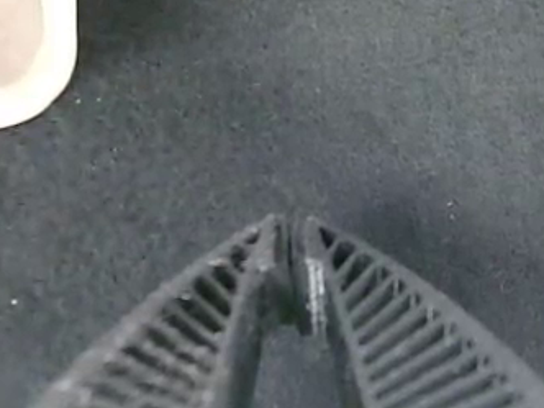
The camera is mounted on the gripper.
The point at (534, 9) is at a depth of 185 mm.
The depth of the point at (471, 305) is 165 mm.
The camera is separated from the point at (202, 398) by 96 mm.
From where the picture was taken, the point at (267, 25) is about 177 mm away.
